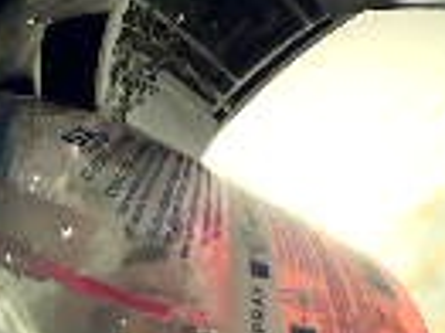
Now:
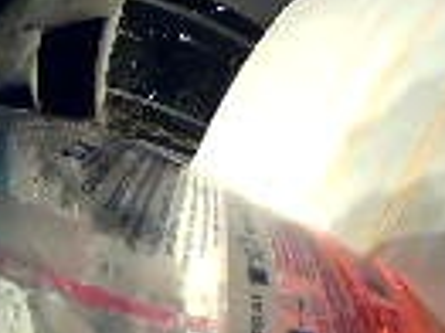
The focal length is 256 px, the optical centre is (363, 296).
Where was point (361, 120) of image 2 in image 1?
[421, 218]
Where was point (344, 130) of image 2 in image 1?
[409, 218]
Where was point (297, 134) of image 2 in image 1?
[374, 194]
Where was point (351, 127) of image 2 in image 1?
[414, 218]
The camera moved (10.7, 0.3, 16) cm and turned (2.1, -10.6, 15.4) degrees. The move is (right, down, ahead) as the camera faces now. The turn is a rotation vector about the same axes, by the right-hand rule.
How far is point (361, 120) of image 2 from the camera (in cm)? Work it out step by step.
In image 1: (421, 218)
Lens distortion: too large to triangulate
Depth ≈ 15.3 cm
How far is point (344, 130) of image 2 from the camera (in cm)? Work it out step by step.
In image 1: (409, 218)
Lens distortion: too large to triangulate
Depth ≈ 16.3 cm
